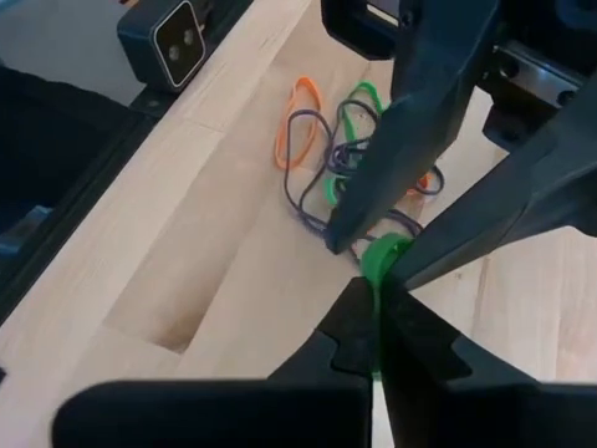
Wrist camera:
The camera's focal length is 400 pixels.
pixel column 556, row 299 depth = 22.3 cm
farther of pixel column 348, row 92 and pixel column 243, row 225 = pixel column 348, row 92
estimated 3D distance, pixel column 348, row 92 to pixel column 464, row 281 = 15.9 cm
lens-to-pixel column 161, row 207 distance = 24.9 cm
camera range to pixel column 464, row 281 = 22.8 cm
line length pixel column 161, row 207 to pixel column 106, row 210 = 3.1 cm
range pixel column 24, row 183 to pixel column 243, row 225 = 13.4 cm
